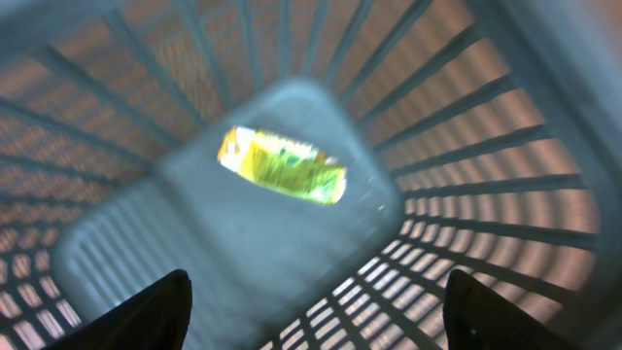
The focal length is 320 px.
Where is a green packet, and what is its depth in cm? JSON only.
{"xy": [282, 163], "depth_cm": 37.6}
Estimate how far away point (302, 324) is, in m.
0.323
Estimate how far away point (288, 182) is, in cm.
37.6
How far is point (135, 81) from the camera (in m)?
0.206
